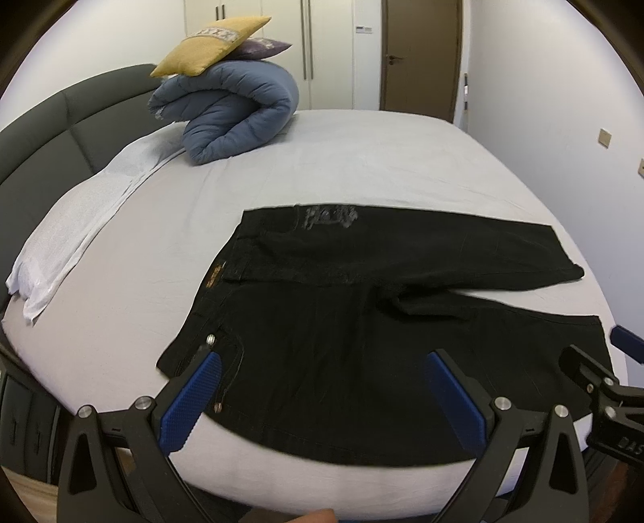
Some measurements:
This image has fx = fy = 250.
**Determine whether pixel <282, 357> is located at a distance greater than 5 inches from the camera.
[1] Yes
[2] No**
1

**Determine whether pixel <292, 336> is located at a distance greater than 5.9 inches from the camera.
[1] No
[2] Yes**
2

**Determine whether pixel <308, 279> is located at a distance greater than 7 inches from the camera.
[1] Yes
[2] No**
1

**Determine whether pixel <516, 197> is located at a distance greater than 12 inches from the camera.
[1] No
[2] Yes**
2

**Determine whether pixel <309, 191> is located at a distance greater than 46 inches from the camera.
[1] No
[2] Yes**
1

